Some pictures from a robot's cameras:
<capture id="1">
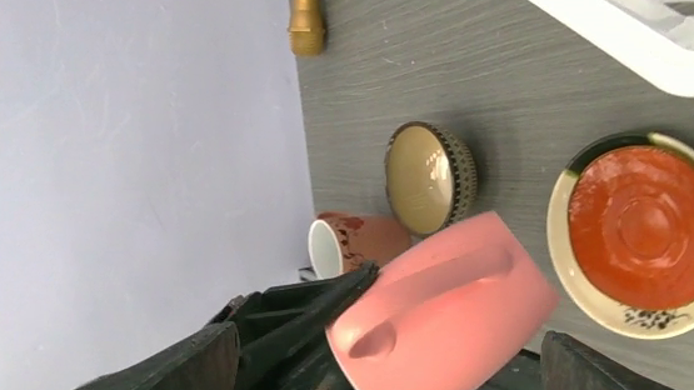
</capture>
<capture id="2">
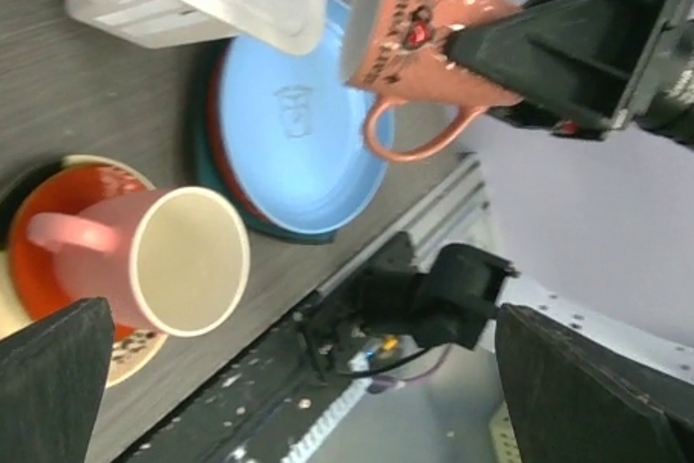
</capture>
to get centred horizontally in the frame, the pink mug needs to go right.
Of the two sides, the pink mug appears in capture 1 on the right.
